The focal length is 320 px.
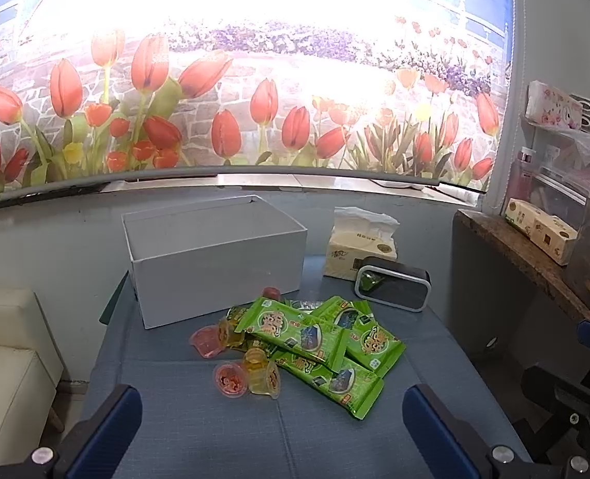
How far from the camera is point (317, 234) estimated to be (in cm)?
80.2

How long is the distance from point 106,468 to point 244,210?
0.634 m

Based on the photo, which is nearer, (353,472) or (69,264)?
(353,472)

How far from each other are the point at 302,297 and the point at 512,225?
0.700 meters

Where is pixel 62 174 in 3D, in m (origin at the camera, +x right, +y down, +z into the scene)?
(-0.493, -0.165, 0.546)

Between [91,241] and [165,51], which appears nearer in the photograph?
[165,51]

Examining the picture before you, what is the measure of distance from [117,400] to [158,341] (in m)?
0.378

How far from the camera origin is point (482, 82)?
670 millimetres

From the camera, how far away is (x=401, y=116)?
682 mm

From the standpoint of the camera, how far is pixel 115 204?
2.169 feet

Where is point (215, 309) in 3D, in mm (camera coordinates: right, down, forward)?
(-128, 111, 495)

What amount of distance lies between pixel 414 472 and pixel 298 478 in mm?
136

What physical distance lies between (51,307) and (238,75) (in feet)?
2.618

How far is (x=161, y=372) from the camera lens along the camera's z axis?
1.205 ft

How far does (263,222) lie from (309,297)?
0.633 feet

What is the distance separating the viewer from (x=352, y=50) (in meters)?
0.595

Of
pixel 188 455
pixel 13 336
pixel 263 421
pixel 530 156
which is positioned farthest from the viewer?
pixel 530 156

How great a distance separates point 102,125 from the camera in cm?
54.4

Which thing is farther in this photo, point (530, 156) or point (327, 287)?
point (530, 156)

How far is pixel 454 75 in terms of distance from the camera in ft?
2.153

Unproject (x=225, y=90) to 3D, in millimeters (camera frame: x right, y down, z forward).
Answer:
(-133, -307, 587)

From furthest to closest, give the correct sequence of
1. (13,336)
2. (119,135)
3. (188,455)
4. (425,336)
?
1. (13,336)
2. (119,135)
3. (425,336)
4. (188,455)

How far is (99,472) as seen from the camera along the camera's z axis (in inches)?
2.27
